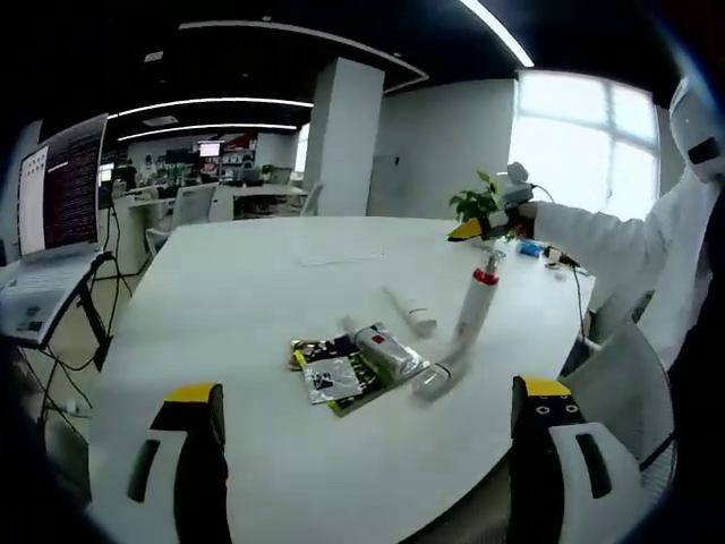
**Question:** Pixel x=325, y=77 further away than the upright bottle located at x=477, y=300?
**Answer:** yes

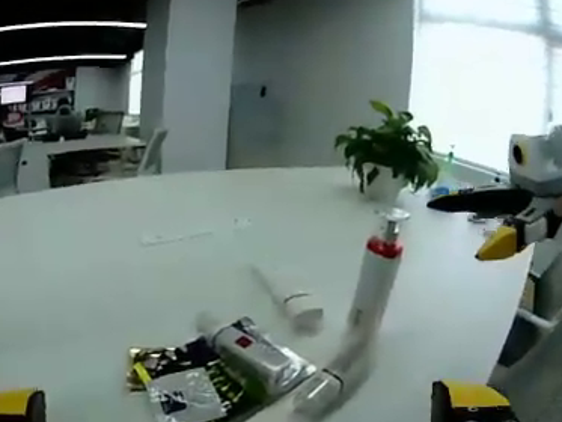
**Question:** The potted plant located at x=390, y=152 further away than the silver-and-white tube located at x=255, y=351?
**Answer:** yes

